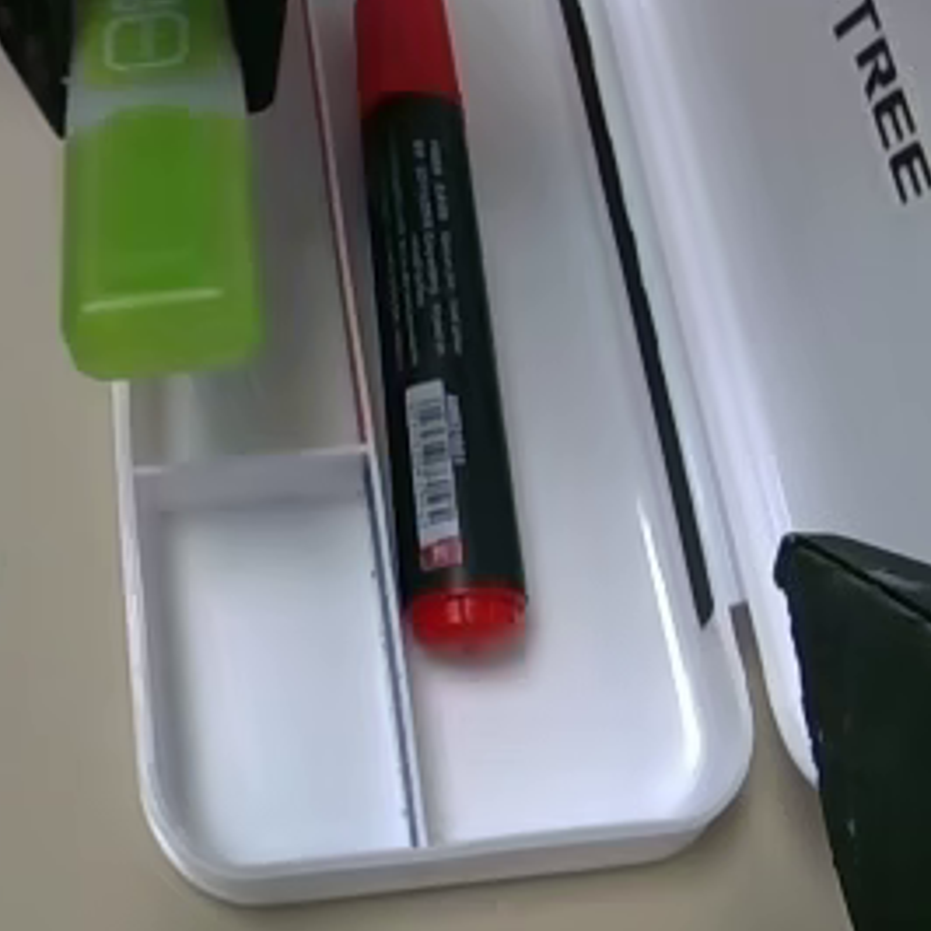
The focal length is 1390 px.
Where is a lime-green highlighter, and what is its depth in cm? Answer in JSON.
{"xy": [166, 267], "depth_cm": 17.6}
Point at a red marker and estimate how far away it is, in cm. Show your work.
Pixel: (435, 337)
Edge pixels: (380, 317), (488, 305)
Apparent span = sqrt((488 - 380)**2 + (317 - 305)**2) = 109 px
Physical span ~ 1.7 cm
Distance = focal length * physical span / apparent span = 1390 * 1.7 / 109 = 21.7 cm
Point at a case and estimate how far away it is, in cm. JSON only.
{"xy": [887, 239], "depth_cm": 17.7}
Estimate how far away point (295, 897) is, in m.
0.196
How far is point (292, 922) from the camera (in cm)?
19.6
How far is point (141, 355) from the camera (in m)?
0.180
